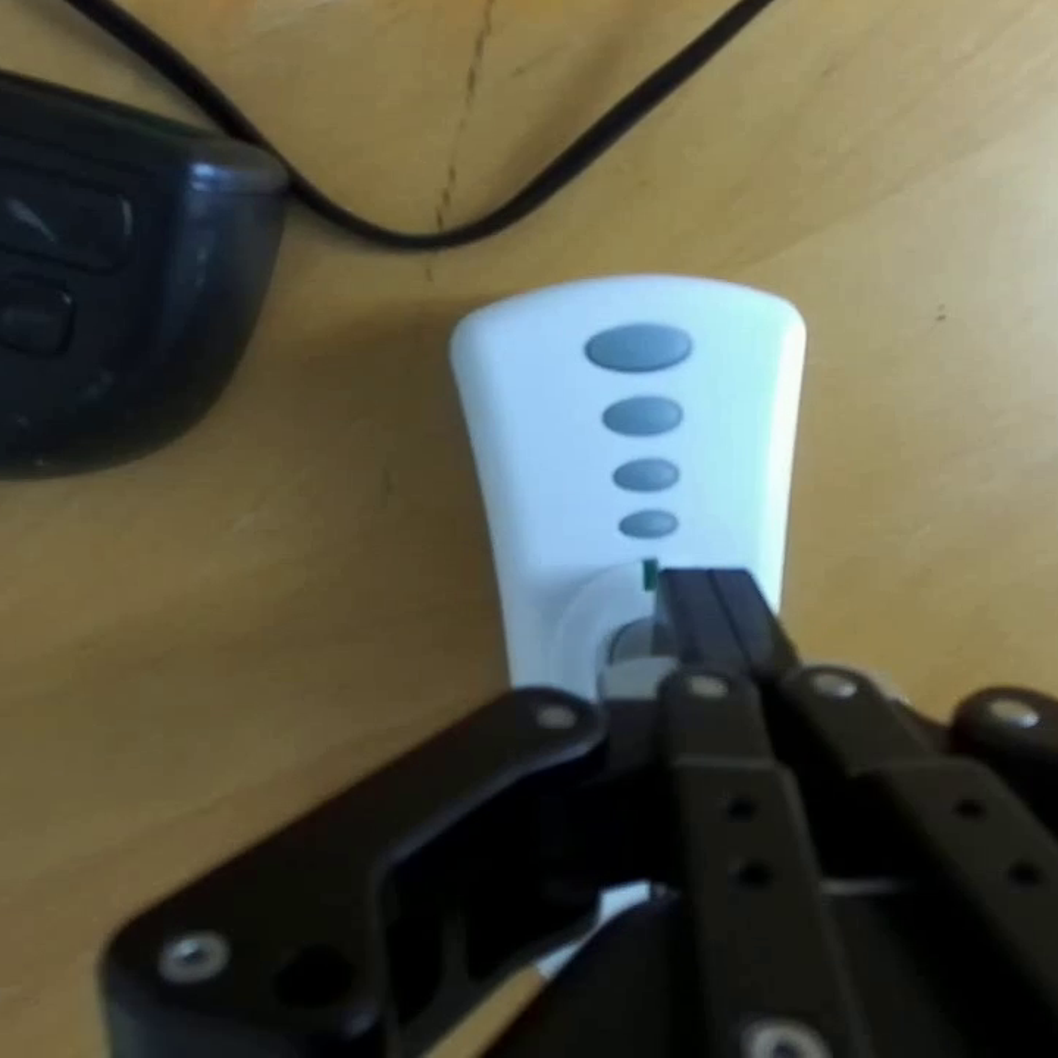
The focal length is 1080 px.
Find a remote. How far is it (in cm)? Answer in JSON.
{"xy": [553, 440], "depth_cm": 18.3}
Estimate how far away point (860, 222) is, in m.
0.209
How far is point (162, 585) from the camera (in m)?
0.210
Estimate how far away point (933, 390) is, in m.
0.215
